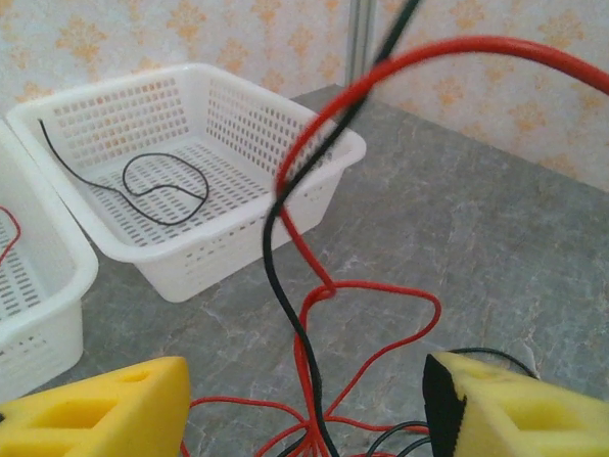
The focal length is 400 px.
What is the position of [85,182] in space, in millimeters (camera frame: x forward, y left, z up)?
(502, 278, 58)

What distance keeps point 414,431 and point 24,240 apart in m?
0.42

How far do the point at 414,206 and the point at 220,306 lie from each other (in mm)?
267

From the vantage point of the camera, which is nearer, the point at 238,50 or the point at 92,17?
the point at 92,17

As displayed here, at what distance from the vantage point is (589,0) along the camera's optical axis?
0.51 m

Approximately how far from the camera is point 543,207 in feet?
1.64

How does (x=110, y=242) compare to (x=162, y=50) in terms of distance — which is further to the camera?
(x=162, y=50)

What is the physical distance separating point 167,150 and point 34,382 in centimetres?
36.2

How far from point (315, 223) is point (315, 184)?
105mm

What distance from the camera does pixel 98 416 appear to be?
0.07 meters

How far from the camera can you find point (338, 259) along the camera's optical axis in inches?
16.69

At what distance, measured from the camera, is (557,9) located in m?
0.54

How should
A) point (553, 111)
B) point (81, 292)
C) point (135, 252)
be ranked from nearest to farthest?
1. point (81, 292)
2. point (135, 252)
3. point (553, 111)

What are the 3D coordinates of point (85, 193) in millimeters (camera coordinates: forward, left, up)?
(487, 269, 43)

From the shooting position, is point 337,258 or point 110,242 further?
point 337,258

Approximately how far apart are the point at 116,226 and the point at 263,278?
182 mm

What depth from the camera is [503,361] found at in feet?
1.10

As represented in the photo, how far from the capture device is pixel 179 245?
28.1 centimetres

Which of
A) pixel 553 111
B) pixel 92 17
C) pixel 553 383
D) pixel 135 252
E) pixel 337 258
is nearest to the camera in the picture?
pixel 135 252

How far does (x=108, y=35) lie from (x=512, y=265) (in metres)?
0.55

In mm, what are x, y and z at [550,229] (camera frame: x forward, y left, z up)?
(467, -285, -1)

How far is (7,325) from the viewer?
0.23 meters

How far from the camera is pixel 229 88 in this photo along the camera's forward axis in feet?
1.75
